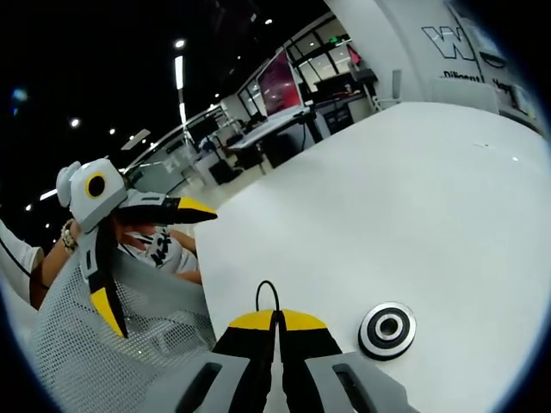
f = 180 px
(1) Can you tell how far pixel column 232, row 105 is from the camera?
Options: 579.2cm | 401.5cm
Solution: 401.5cm
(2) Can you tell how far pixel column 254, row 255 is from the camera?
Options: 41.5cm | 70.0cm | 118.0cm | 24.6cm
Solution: 24.6cm
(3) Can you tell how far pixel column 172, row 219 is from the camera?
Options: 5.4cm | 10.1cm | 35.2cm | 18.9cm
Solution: 18.9cm
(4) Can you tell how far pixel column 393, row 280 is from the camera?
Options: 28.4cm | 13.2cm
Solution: 13.2cm
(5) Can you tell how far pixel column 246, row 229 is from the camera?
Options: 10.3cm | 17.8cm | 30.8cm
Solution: 30.8cm
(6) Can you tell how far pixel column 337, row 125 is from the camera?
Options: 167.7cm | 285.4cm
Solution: 167.7cm
